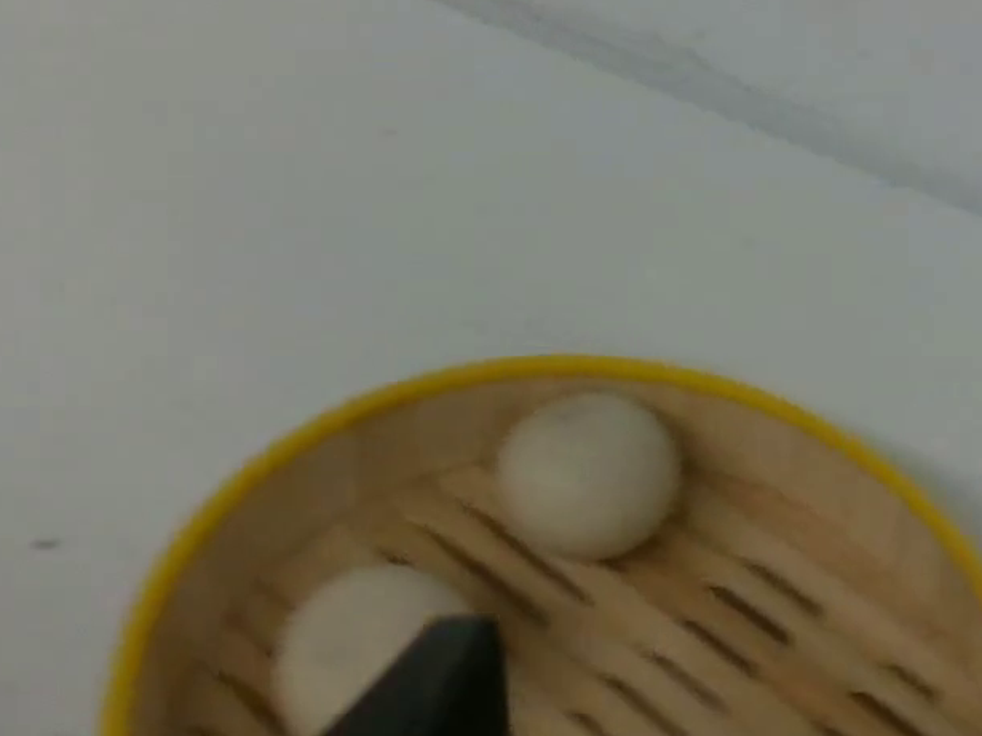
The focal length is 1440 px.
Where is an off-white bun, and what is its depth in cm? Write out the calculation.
Position in the image: (589, 455)
Opposite edges: (502, 506), (677, 448)
Size in the image = sqrt((677 - 502)**2 + (506 - 448)**2) = 184 px
Actual size ~ 5.2 cm
Distance = focal length * actual size / size in the image = 1440 * 5.2 / 184 = 40.7 cm
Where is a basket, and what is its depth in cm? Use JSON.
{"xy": [802, 623], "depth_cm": 41.0}
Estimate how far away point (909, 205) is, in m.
0.608
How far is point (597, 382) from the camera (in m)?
0.429
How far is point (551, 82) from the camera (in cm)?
66.3
